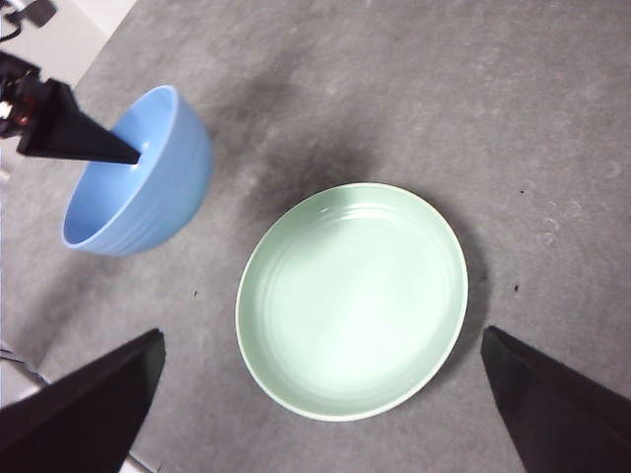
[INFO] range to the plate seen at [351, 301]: 373 mm
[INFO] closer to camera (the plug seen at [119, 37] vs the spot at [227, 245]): not in frame
